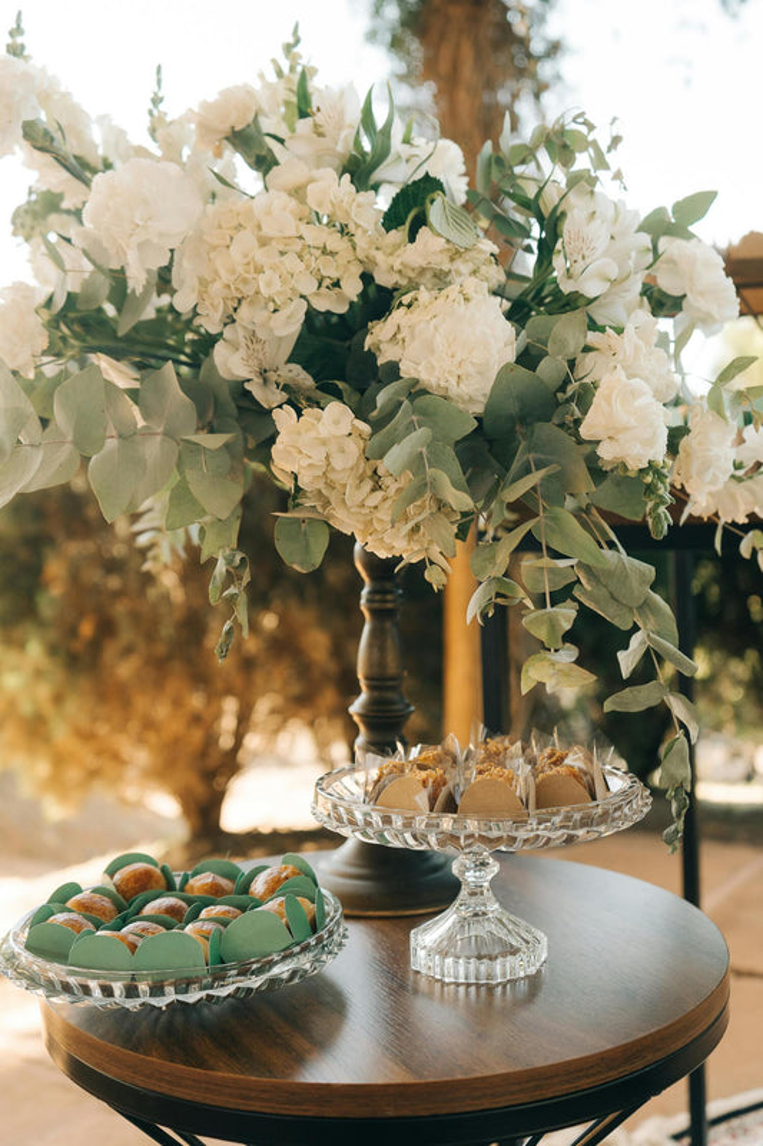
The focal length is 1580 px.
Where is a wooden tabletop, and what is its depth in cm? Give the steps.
Position in the image: (431, 1027)
Edge pixels: (70, 1073), (723, 970)
Size in pixels = √((723 − 70)² + (1073 − 970)²) = 661 px
Real size ≈ 51.9 cm
Distance from the camera = focal length × real size / size in pixels = 1580 × 51.9 / 661 = 124.1 cm
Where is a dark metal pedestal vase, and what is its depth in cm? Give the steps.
Position in the image: (381, 735)
Edge pixels: (372, 555), (390, 913)
Size in pixels = √((390 − 372)² + (913 − 555)²) = 358 px
Real size ≈ 35.2 cm
Distance from the camera = focal length × real size / size in pixels = 1580 × 35.2 / 358 = 155.4 cm
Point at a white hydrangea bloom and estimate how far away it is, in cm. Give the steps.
Position in the image: (266, 264)
Edge pixels: (173, 275), (355, 254)
Size in pixels = √((355 − 173)² + (275 − 254)²) = 183 px
Real size ≈ 14.9 cm
Distance from the camera = focal length × real size / size in pixels = 1580 × 14.9 / 183 = 128.6 cm
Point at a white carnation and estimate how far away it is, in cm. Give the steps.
Position in the image: (447, 341)
Edge pixels: (370, 324), (513, 355)
Size in pixels = √((513 − 370)² + (355 − 324)²) = 146 px
Real size ≈ 11.5 cm
Distance from the camera = focal length × real size / size in pixels = 1580 × 11.5 / 146 = 124.5 cm
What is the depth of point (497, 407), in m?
1.230
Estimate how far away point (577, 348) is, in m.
1.230
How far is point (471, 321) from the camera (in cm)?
122.1
